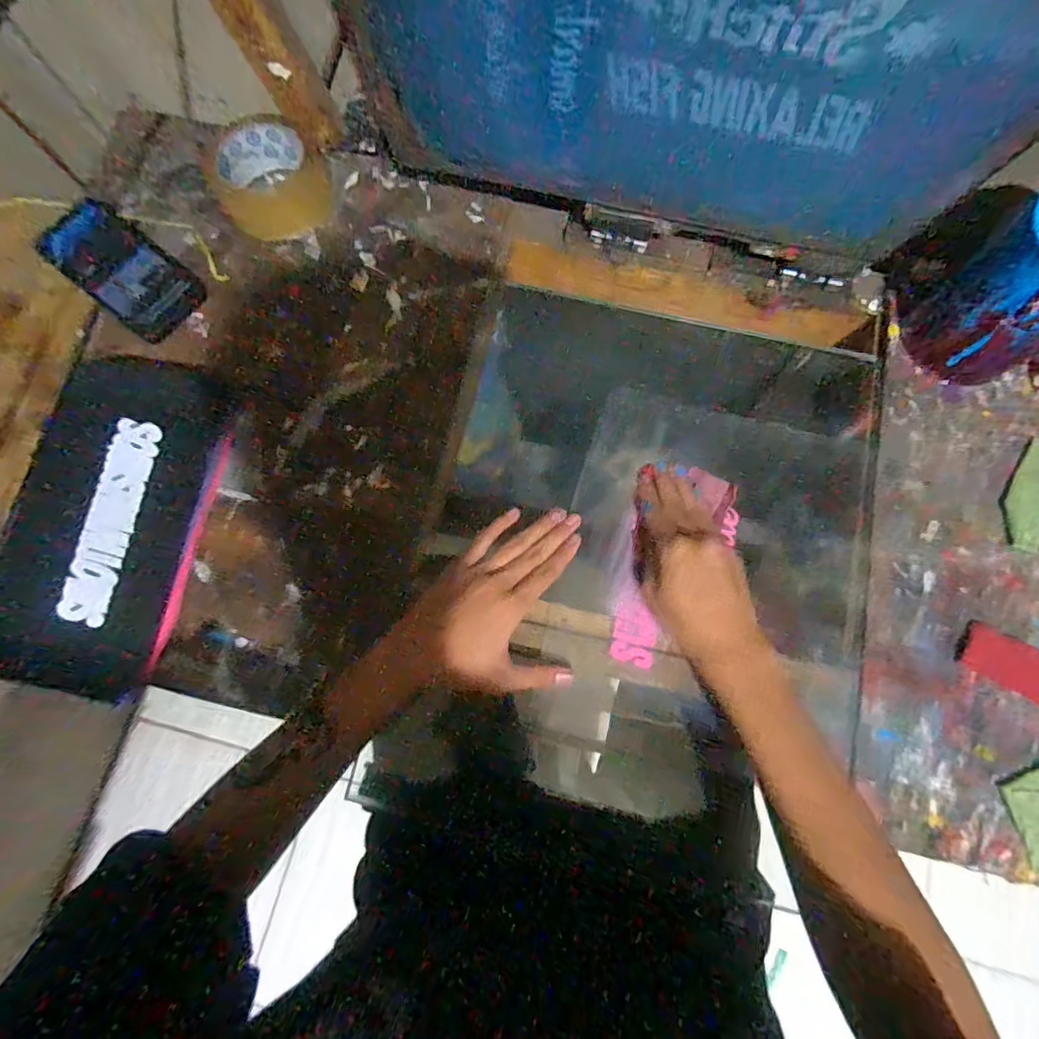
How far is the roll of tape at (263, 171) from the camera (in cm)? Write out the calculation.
Opposite edges: (270, 115), (270, 242)
True span across the view ≈ 12.8 cm
Span in pixels = 242 − 115 = 127 px
Focal length ≈ 510 px
Depth = focal length × true span ÷ span in pixels = 510 × 12.8 ÷ 127 = 51.4 cm
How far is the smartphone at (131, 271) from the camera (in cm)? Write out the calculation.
Opposite edges: (60, 217), (185, 322)
True span across the view ≈ 16.2 cm
Span in pixels = √((185 − 60)² + (322 − 217)²) = 163 px
Depth = focal length × true span ÷ span in pixels = 510 × 16.2 ÷ 163 = 50.7 cm
